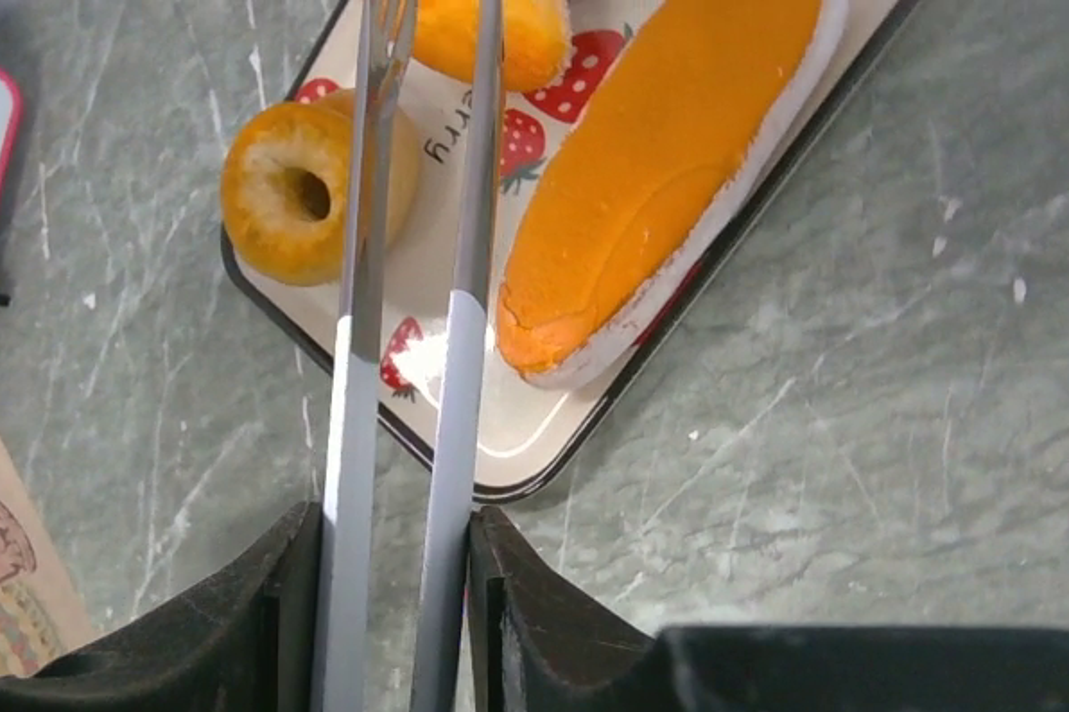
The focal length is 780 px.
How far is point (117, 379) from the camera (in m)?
0.54
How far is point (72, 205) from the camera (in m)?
0.58
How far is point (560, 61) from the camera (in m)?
0.34
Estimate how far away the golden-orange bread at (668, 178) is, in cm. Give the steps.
Real size ≈ 7.4 cm
Edges: (580, 120), (729, 218)
Apparent size = √((729 − 580)² + (218 − 120)²) = 178 px
Distance from the camera = focal length × real size / apparent size = 780 × 7.4 / 178 = 32.4 cm
